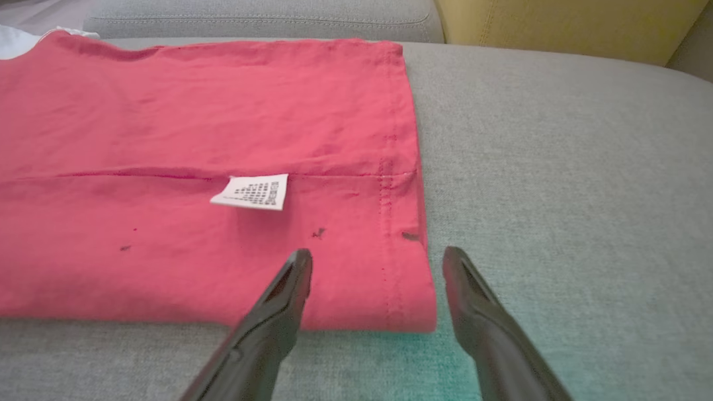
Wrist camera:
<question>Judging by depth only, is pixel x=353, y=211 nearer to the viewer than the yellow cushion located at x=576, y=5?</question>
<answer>Yes</answer>
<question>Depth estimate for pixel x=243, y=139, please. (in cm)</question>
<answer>18.5 cm</answer>
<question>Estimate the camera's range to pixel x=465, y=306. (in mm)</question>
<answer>81 mm</answer>
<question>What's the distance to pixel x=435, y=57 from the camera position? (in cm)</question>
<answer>28.6 cm</answer>
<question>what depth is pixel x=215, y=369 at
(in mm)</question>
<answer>64 mm</answer>
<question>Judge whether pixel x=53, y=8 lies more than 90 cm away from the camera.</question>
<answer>Yes</answer>
